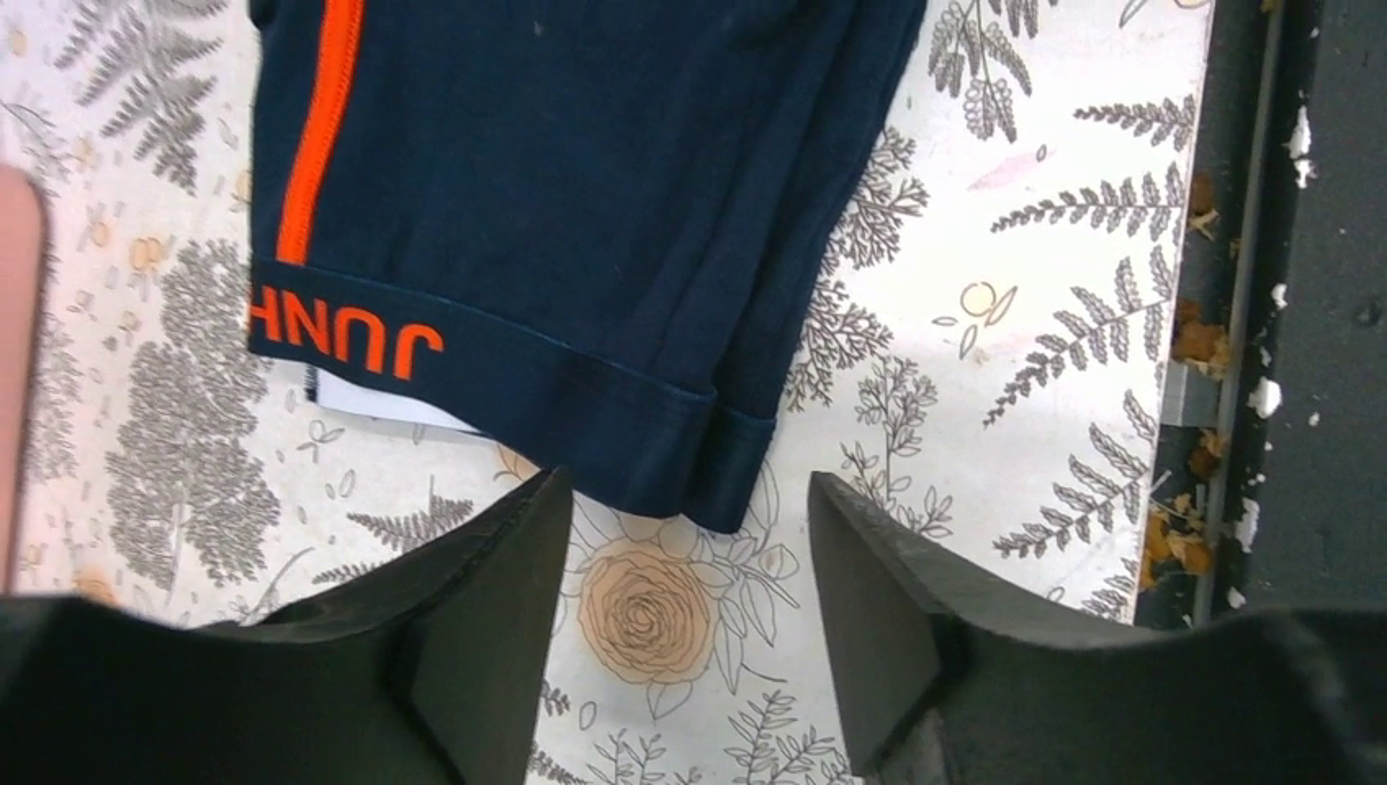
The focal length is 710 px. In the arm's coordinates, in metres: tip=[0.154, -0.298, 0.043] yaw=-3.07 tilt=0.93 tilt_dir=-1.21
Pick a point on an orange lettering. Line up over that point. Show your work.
Orange lettering: at (411, 331)
Where the gripper would land: (719, 477)
Gap right in the picture ≈ -0.087 m
Gap up in the picture ≈ 0.037 m
Picture right, in the arm's axes = (cos(yaw), sin(yaw)) = (cos(-3.07), sin(-3.07)) = (-0.997, -0.072)
Picture up, in the arm's axes = (-sin(yaw), cos(yaw)) = (0.072, -0.997)
Move = gap right × picture right + gap up × picture up = -0.087 × (-0.997, -0.072) + 0.037 × (0.072, -0.997) = (0.089, -0.031) m
Goal = tip + move = (0.154, -0.298) + (0.089, -0.031) = (0.243, -0.329) m
Length of the move = √(0.089² + (-0.031)²) = 0.094 m
Already lined up (within 0.02 m)? 0.094 ≥ 0.02, so no
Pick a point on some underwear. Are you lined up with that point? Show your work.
Underwear: at (561, 170)
Where the gripper would land: (719, 477)
Gap right in the picture ≈ -0.038 m
Gap up in the picture ≈ 0.075 m
Picture right, in the arm's axes = (cos(yaw), sin(yaw)) = (cos(-3.07), sin(-3.07)) = (-0.997, -0.072)
Picture up, in the arm's axes = (-sin(yaw), cos(yaw)) = (0.072, -0.997)
Move = gap right × picture right + gap up × picture up = -0.038 × (-0.997, -0.072) + 0.075 × (0.072, -0.997) = (0.043, -0.072) m
Goal = tip + move = (0.154, -0.298) + (0.043, -0.072) = (0.197, -0.370) m
Length of the move = √(0.043² + (-0.072)²) = 0.084 m
Lined up (within 0.02 m)? 0.084 ≥ 0.02, so no
